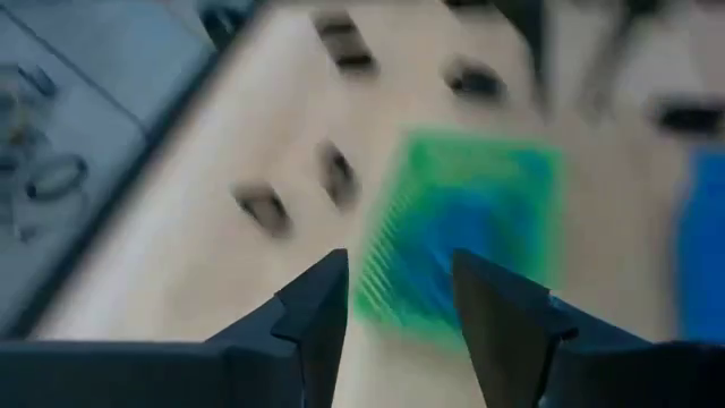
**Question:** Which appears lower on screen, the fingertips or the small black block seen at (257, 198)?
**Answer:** The fingertips.

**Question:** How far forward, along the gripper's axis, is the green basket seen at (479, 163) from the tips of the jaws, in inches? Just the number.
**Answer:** 7.4

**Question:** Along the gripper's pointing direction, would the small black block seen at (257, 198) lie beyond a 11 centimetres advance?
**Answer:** Yes.

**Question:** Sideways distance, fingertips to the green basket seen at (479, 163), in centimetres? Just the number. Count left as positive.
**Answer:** -7.9

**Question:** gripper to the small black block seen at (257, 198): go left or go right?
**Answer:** left

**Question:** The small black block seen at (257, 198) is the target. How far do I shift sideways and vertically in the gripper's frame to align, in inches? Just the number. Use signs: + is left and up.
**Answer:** (4.4, -2.1)

